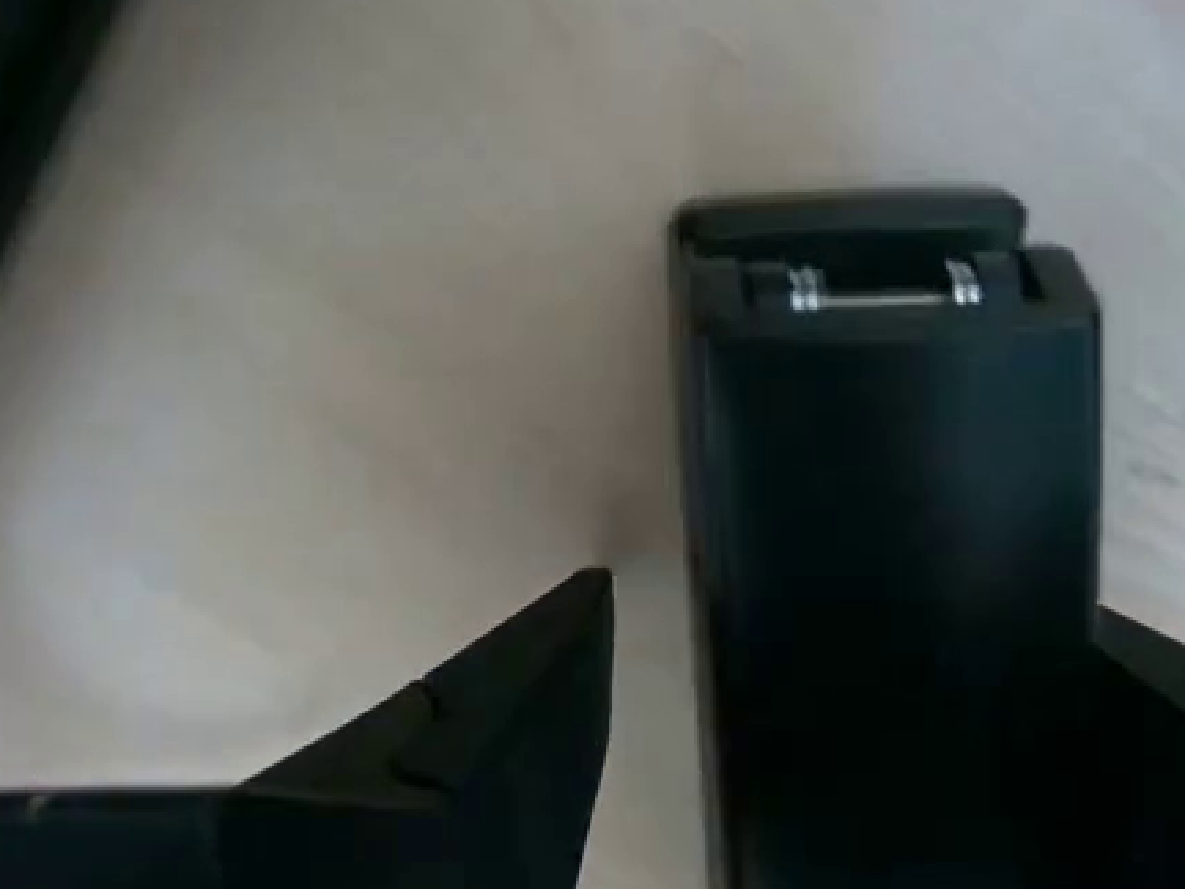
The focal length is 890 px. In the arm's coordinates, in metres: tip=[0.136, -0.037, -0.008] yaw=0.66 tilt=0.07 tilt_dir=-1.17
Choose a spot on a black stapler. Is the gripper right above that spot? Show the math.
Black stapler: pixel (994, 764)
Where the gripper would land: (794, 598)
Error right in the picture ~ 0.016 m
Error up in the picture ~ 0.003 m
Picture right, in the arm's axes = (cos(yaw), sin(yaw)) = (cos(0.66), sin(0.66)) = (0.790, 0.613)
Picture up, in the arm's axes = (-sin(yaw), cos(yaw)) = (-0.613, 0.790)
Move = error right * picture right + error up * picture up = 0.016 * (0.790, 0.613) + 0.003 * (-0.613, 0.790) = (0.011, 0.012) m
New position = tip + move = (0.136, -0.037) + (0.011, 0.012) = (0.147, -0.025) m
Distance to move = sqrt(0.011**2 + 0.012**2) = 0.016 m
Lined up (within 0.02 m)? 0.016 < 0.02, so yes
